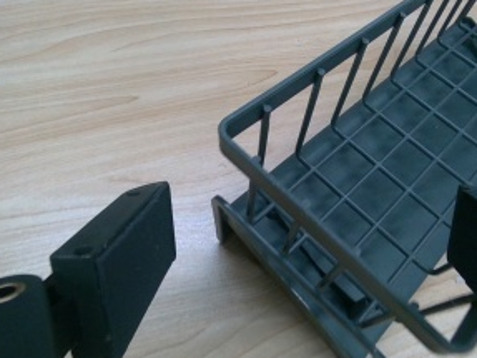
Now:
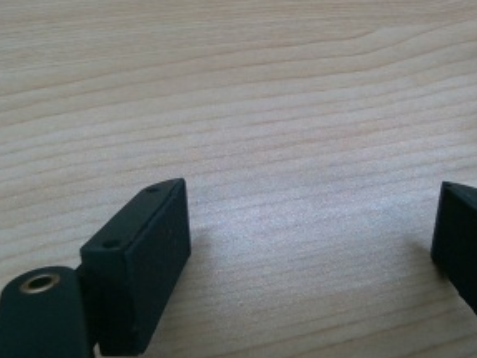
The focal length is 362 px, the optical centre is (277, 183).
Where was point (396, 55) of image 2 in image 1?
[225, 355]
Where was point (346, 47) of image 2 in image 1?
[182, 351]
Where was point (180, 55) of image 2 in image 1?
out of view
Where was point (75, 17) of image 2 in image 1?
out of view
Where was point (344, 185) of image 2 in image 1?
out of view
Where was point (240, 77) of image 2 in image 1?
out of view
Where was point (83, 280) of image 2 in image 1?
on the gripper
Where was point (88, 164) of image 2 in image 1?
out of view
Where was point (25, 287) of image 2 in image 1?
on the gripper
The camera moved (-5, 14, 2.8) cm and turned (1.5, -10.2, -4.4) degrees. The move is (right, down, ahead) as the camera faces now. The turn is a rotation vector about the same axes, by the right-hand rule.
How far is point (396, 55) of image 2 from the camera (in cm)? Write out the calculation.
Same point in image 1: (225, 355)
Lens distortion: small
With the camera's turn undone = (225, 355) rotated by (-1.5, 10.2, 4.4) degrees = (276, 362)
Shift in y = 362 - 55 = 307 px
Pixels from centre = 362 - 183 = 179 px
Depth = (focal length * move down - pixels from centre * move ahead) / shift = (362 * 14 - 179 * 2.8) / 307 = (5068 - 501.2) / 307 = 4566.8 / 307 = 14.9 cm
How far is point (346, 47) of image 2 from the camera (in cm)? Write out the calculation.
Same point in image 1: (182, 351)
Lens distortion: small
With the camera's turn undone = (182, 351) rotated by (-1.5, 10.2, 4.4) degrees = (235, 352)
Shift in y = 352 - 47 = 305 px
Pixels from centre = 352 - 183 = 169 px
Depth = (focal length * move down - pixels from centre * move ahead) / shift = (362 * 14 - 169 * 2.8) / 305 = (5068 - 473.2) / 305 = 4594.8 / 305 = 15.1 cm
